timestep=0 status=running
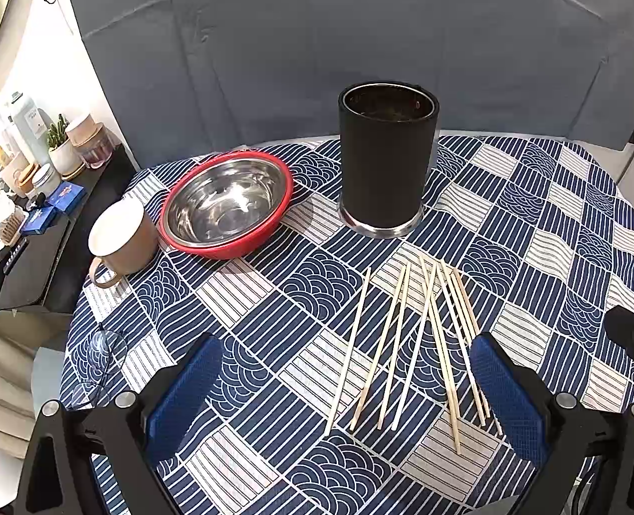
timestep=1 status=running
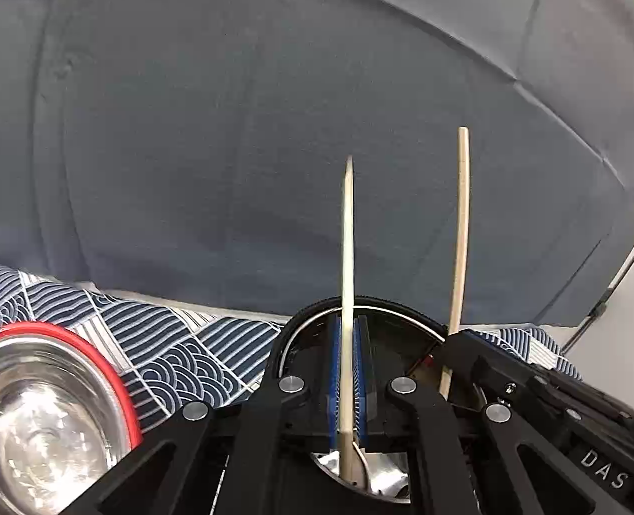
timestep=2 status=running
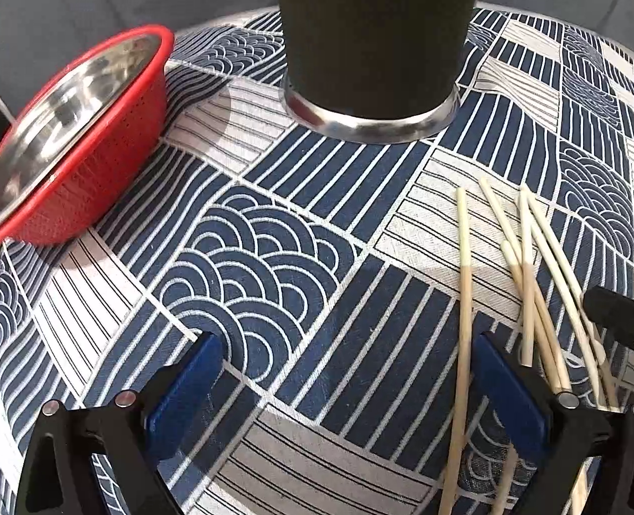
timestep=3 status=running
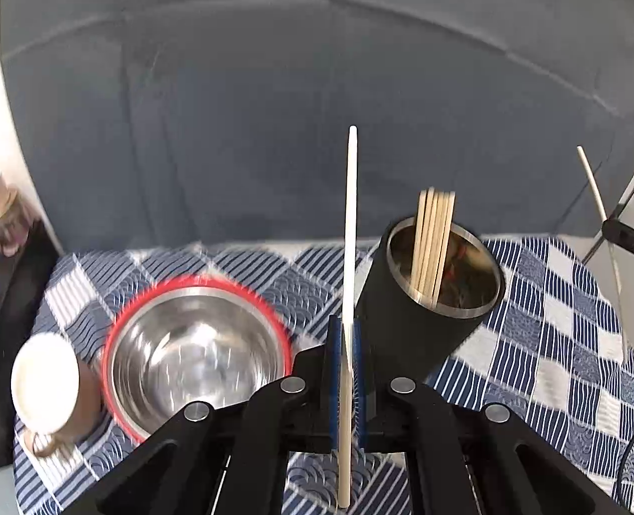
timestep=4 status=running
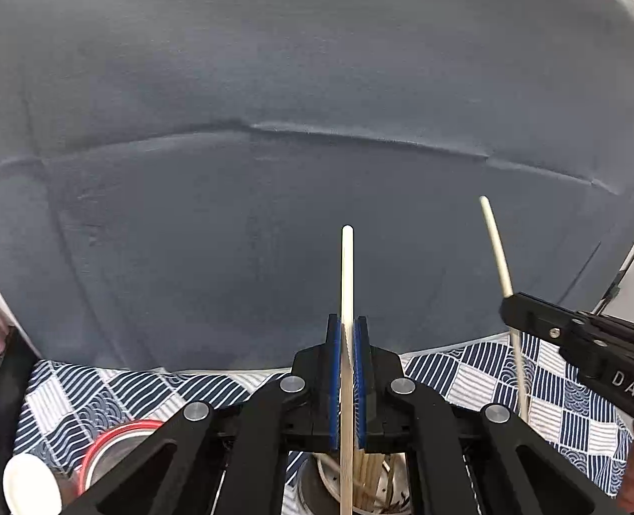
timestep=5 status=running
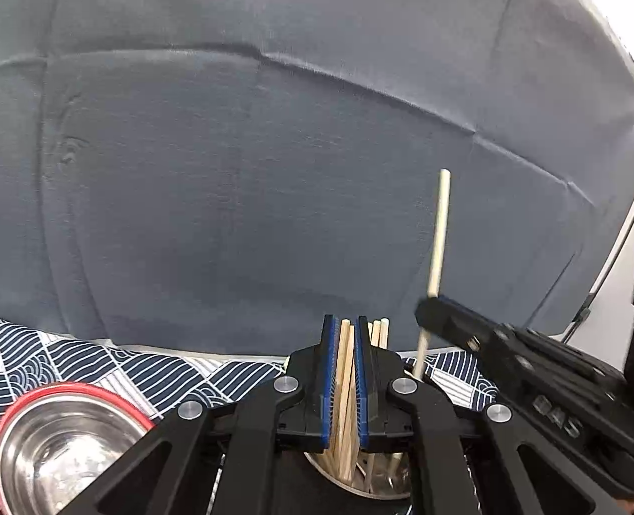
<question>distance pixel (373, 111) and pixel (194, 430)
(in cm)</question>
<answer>24.4 cm</answer>
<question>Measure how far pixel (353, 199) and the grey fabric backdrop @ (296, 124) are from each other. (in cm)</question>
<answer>8.5 cm</answer>
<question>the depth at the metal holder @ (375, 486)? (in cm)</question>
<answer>11.4 cm</answer>
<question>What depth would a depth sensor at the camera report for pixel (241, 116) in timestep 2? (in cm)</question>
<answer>17.4 cm</answer>
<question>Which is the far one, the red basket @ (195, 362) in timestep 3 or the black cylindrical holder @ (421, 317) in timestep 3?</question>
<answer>The red basket</answer>
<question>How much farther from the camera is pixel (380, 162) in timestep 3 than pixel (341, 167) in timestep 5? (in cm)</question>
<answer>10.0 cm</answer>
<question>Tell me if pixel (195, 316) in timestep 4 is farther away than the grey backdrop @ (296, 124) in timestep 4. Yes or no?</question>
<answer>Yes</answer>
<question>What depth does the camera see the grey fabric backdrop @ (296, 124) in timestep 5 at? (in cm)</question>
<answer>22.2 cm</answer>
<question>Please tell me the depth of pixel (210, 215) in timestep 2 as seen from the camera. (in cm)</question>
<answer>14.4 cm</answer>
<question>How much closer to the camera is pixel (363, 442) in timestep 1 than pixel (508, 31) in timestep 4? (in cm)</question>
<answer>9.9 cm</answer>
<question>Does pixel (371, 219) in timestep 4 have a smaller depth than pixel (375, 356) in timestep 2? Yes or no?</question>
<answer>No</answer>
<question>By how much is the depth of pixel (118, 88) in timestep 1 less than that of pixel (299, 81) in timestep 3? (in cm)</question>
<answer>9.7 cm</answer>
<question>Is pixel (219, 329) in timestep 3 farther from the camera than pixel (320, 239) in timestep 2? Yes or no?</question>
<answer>Yes</answer>
